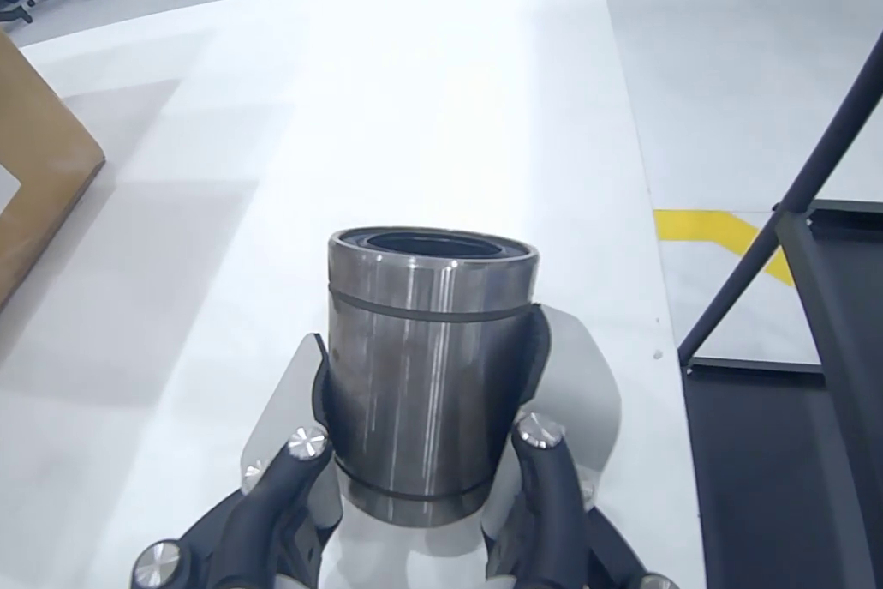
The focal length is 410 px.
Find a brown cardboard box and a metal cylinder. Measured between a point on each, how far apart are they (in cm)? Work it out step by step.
Brown cardboard box: pixel (10, 99), depth ≈ 22.4 cm
Metal cylinder: pixel (429, 312), depth ≈ 8.6 cm
Offset in the image plane ≈ 27.2 cm
Depth offset = 22.4 − 8.6 = 13.8 cm
Total distance = √(offset in the image plane² + depth offset²) = √(27.2² + 13.8²) = 30.5 cm
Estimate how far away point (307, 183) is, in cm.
24.0
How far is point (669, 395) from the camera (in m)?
0.149
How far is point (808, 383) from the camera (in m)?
0.642
